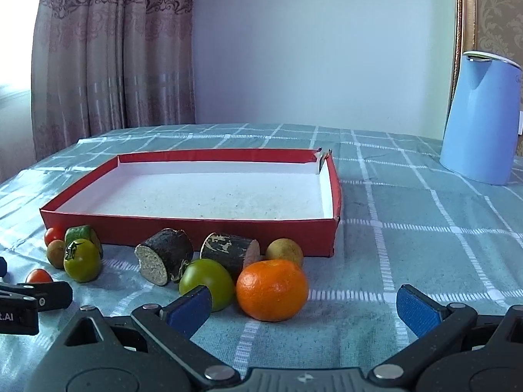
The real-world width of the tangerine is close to 4 cm.
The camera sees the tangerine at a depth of 16 cm.
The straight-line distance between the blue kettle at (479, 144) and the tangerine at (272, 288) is 44 cm.
